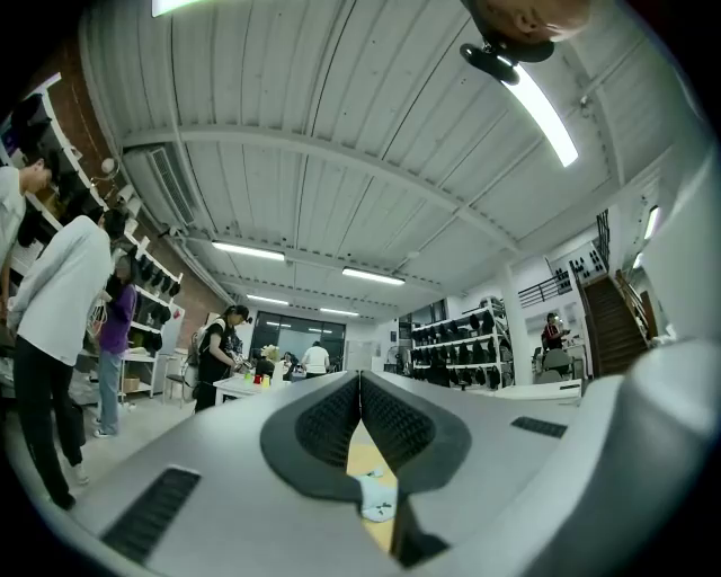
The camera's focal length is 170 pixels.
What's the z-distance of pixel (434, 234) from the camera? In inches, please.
It's about 98.6 in away.

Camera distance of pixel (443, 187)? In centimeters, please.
Looks like 176.1 cm.

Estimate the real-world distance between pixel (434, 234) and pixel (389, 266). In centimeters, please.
Around 119.8 cm.

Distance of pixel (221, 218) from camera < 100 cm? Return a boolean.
False

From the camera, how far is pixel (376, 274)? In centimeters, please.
Its depth is about 300.6 cm.

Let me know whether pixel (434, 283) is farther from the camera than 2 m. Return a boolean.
True

